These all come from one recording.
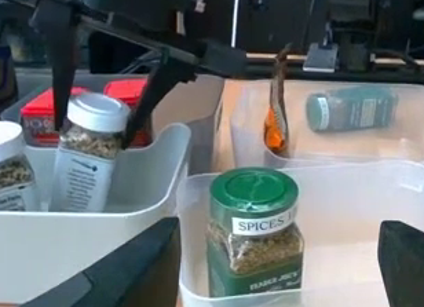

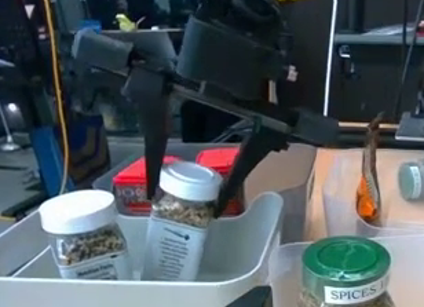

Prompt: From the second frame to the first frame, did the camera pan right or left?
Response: right

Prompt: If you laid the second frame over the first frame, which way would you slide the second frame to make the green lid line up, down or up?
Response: up

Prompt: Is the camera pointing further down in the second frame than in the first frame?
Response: no

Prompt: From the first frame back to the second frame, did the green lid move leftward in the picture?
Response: no

